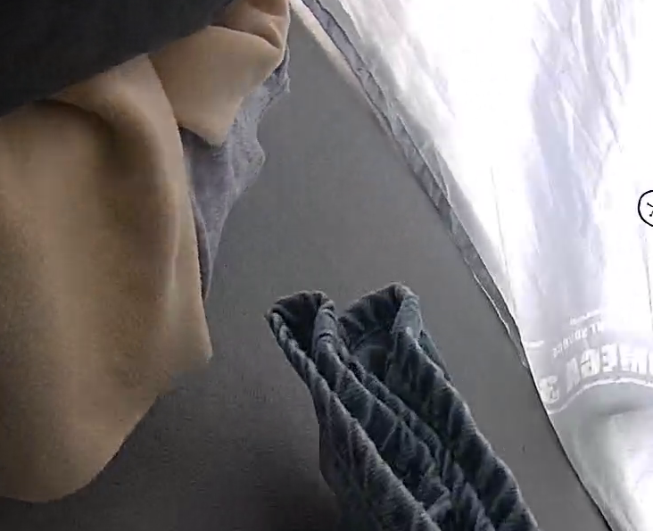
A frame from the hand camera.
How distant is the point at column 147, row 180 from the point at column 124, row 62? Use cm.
~2.7 cm.
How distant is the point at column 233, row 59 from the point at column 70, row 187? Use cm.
~6.6 cm.
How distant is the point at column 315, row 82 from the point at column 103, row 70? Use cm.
~27.6 cm.
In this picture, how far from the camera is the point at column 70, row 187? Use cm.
~12.5 cm.
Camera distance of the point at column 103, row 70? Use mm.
~123 mm.
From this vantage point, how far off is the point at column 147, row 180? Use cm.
~14.1 cm.
